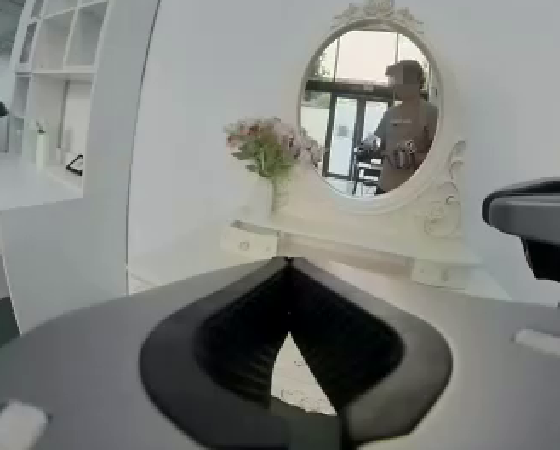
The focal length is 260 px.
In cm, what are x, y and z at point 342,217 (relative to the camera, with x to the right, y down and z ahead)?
(20.1, -2.0, 82.6)

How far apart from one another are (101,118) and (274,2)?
2.686ft

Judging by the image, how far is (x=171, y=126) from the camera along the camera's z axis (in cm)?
96.5

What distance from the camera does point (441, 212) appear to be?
0.726 metres

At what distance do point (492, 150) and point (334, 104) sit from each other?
1.707 feet

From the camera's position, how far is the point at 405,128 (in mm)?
709

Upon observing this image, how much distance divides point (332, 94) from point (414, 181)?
0.380 meters

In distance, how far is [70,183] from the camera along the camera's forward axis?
0.970 m

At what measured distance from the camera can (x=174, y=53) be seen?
867 mm

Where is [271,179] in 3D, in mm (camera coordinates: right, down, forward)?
(-27, -138, 793)

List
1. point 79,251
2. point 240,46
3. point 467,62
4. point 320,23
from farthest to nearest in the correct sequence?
point 79,251
point 240,46
point 320,23
point 467,62

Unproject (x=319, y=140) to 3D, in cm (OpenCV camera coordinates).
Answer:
(12.9, -26.8, 79.5)

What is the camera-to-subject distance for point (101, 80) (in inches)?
30.13

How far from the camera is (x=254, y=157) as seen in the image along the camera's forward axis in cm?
74.2

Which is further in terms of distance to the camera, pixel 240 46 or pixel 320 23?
pixel 240 46

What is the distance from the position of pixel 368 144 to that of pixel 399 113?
0.139m

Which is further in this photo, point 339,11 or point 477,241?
point 477,241

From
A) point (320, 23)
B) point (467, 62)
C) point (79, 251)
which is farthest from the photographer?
point (79, 251)

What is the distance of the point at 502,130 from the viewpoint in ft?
1.932

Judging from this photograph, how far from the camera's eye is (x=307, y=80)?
0.739 meters

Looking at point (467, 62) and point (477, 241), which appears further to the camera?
point (477, 241)

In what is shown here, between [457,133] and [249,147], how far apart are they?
62.1 cm

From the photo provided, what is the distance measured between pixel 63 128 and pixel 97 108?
0.680m
